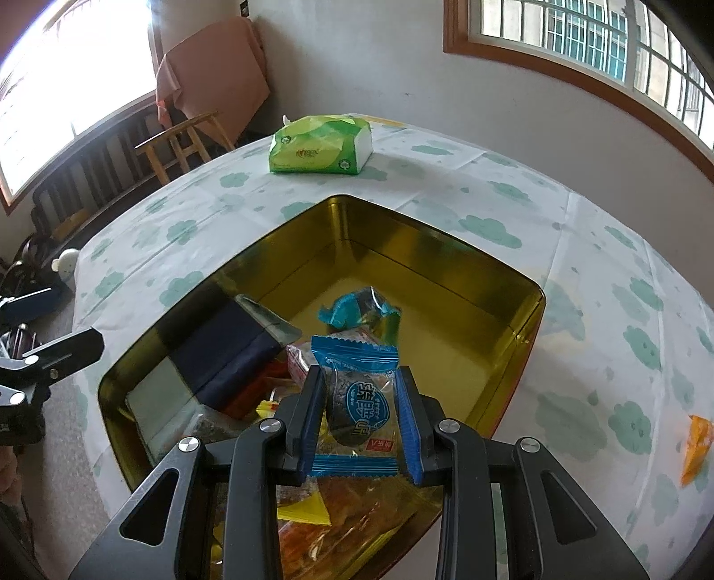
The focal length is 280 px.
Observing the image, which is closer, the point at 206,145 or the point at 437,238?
the point at 437,238

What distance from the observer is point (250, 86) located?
150.1 cm

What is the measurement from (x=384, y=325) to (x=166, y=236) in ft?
1.011

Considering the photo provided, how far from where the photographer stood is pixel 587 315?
18.5 cm

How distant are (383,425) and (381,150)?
1.385 ft

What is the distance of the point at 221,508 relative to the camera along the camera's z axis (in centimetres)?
8.4

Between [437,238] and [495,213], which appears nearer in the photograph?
[437,238]

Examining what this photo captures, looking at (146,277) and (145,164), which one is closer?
(146,277)

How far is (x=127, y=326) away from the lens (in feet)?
0.651

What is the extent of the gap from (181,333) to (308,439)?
0.422ft

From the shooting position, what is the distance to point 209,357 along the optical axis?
0.466ft

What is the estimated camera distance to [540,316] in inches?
5.00

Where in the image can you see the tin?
(513, 357)

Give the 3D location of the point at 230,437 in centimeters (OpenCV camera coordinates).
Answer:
(-6.0, 6.4, 10.8)

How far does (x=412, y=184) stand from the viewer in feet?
1.050

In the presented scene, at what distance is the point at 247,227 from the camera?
27.6 centimetres

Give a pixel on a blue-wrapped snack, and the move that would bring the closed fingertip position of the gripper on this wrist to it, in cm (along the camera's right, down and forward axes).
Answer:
(359, 397), offset (0.0, 0.1, -2.6)

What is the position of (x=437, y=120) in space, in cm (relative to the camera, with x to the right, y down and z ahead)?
(36.5, -82.9, 101.7)

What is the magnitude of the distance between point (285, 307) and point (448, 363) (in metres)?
0.125
